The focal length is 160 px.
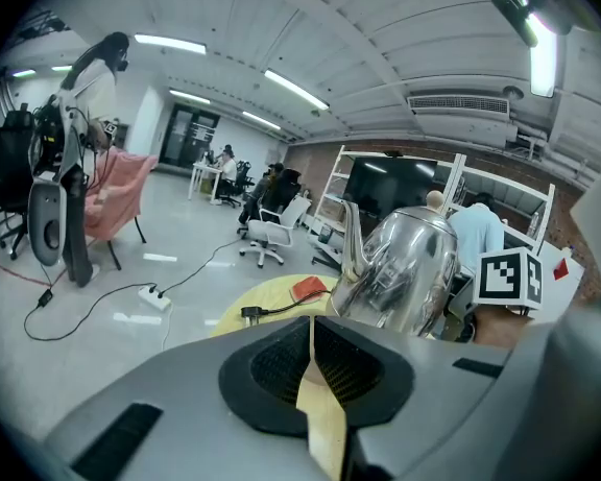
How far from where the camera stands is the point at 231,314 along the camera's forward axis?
254 millimetres

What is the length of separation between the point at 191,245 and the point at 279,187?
127.1 cm

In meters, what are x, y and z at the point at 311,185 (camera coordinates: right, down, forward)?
(0.303, -1.582, 4.332)

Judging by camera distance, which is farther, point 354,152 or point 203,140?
point 203,140

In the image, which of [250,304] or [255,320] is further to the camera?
[250,304]

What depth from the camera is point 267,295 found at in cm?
33.4

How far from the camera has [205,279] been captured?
48.69 inches

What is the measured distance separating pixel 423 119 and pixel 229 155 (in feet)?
12.062

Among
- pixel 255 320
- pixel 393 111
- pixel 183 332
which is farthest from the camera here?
pixel 393 111

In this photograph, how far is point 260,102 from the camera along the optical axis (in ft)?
11.462

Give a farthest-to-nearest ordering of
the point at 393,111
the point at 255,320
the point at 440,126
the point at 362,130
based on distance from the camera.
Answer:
the point at 362,130, the point at 393,111, the point at 440,126, the point at 255,320

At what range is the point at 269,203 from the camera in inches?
80.49

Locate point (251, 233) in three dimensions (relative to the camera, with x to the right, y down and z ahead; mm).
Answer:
(-512, -76, 1629)

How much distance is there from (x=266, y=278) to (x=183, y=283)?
773mm

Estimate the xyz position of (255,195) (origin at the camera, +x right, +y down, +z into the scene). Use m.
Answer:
(-0.649, -0.636, 2.158)

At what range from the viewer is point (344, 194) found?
88.18 inches

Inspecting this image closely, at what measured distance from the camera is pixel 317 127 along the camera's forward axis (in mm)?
4111

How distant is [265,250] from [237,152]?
175.72 inches

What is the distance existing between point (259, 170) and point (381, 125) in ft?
13.139

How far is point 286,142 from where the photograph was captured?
500.0cm

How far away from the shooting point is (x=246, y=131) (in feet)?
14.820

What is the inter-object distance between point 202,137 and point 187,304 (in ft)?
18.471

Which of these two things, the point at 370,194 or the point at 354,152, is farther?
the point at 354,152
